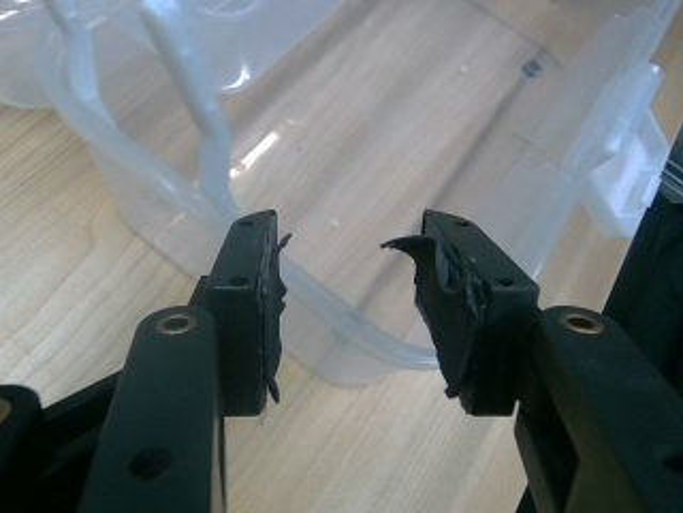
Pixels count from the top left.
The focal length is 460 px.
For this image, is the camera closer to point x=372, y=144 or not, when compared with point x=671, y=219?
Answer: yes
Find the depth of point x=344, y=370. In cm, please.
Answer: roughly 23.4 centimeters
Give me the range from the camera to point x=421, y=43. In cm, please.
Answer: roughly 33.7 centimeters
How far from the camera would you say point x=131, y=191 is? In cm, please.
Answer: roughly 23.9 centimeters
